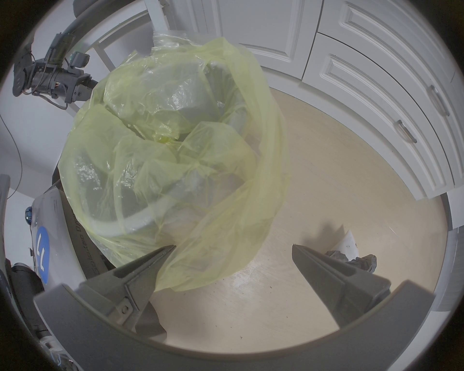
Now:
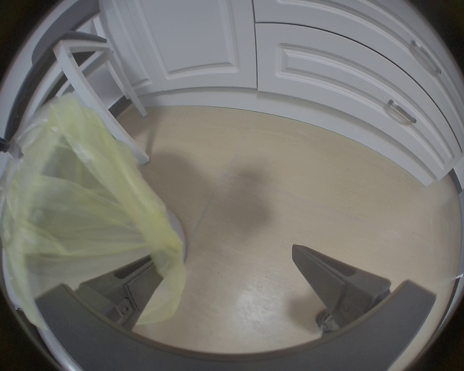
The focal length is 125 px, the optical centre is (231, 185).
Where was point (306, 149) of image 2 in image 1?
[328, 137]
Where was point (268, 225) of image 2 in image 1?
[295, 181]
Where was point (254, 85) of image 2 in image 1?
[299, 77]
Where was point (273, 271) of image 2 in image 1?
[295, 213]
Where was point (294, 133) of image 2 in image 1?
[321, 123]
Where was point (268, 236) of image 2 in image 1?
[294, 189]
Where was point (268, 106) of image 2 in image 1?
[305, 95]
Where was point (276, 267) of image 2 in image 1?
[297, 211]
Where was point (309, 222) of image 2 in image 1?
[322, 186]
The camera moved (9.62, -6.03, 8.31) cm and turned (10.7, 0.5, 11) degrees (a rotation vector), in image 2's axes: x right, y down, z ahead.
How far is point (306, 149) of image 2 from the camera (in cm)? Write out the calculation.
In image 1: (328, 137)
Lens distortion: too large to triangulate
Depth ≈ 29.3 cm
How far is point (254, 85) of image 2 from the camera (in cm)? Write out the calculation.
In image 1: (299, 77)
Lens distortion: too large to triangulate
Depth ≈ 29.6 cm
